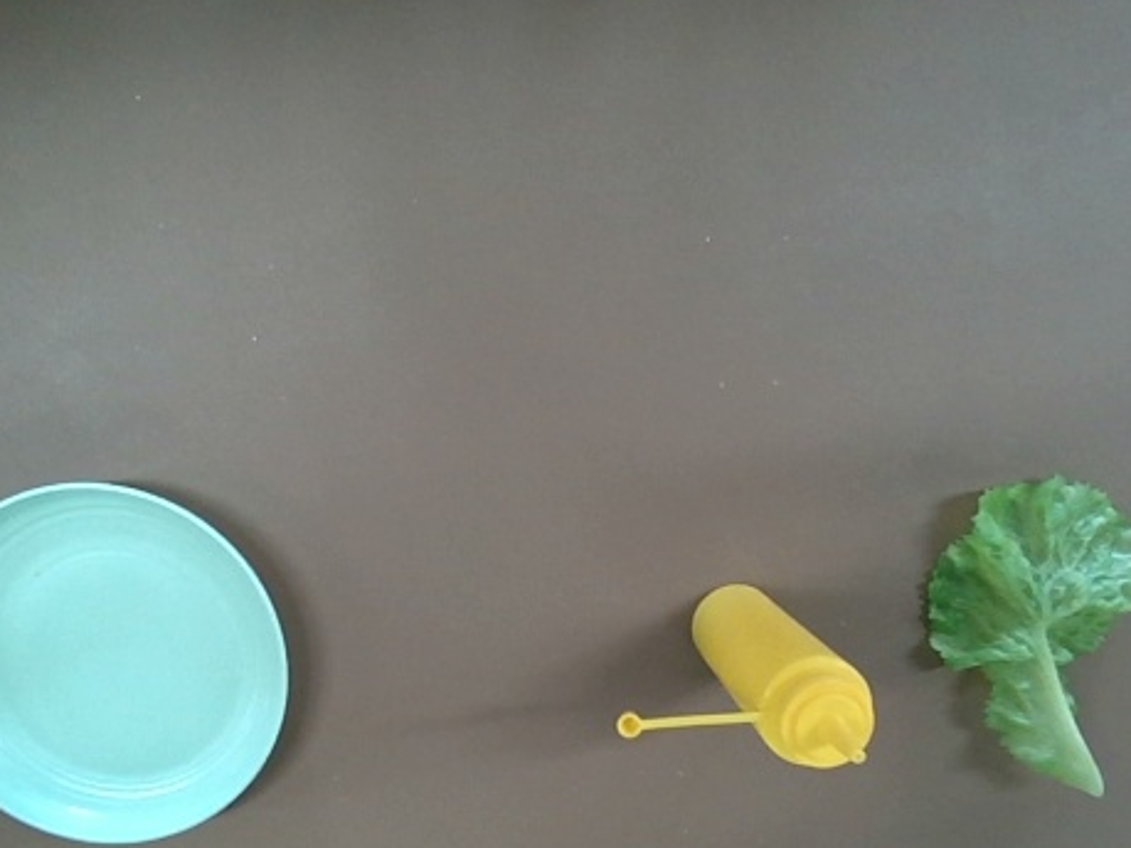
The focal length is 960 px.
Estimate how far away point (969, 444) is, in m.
0.51
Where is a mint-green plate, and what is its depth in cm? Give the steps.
Position in the image: (99, 666)
Endpoints: (98, 484), (98, 841)
Size in the image = 841 - 484 = 357 px
Real size: about 19.8 cm
Distance from the camera = focal length * real size / size in the image = 960 * 19.8 / 357 = 53.2 cm
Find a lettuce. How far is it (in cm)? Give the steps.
Position in the image: (1031, 592)
Endpoints: (1004, 744), (1059, 476)
Size in the image = sqrt((1059 - 1004)^2 + (744 - 476)^2) = 274 px
Real size: about 14.8 cm
Distance from the camera = focal length * real size / size in the image = 960 * 14.8 / 274 = 51.9 cm
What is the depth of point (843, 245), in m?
0.49
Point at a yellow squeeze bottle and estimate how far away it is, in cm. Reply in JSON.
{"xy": [802, 693], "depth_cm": 38.4}
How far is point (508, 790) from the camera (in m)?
0.55
